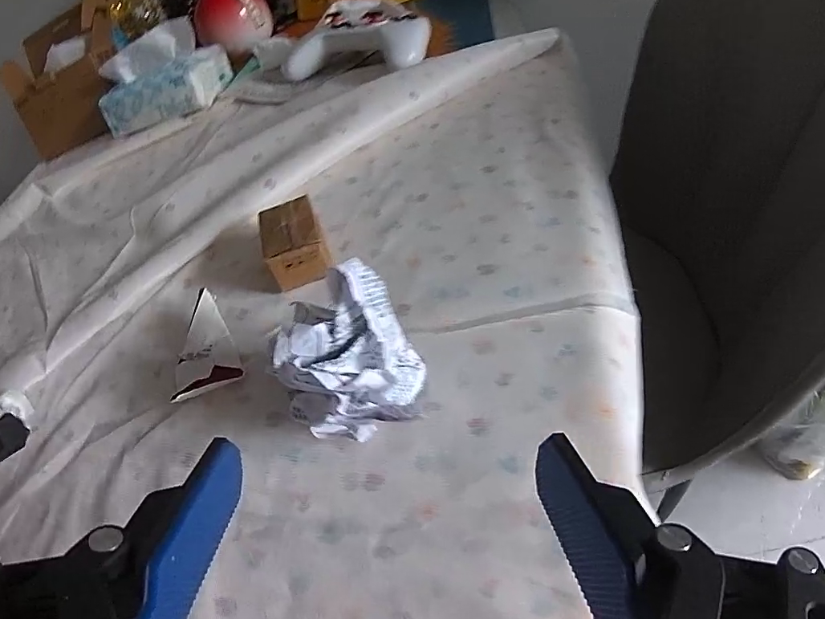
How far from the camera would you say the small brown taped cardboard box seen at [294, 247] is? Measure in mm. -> 249 mm
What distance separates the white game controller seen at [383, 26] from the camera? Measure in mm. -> 408 mm
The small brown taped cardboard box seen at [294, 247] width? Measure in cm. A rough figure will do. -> 3 cm
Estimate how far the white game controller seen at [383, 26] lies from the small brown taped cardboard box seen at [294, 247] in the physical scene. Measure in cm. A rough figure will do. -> 29 cm
